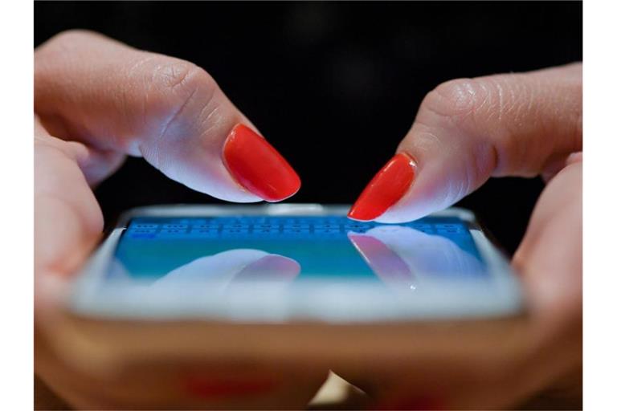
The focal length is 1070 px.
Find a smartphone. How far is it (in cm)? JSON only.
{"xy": [288, 290], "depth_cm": 16.8}
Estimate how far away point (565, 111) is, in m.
0.222
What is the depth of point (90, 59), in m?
0.232
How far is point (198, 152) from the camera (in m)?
0.215
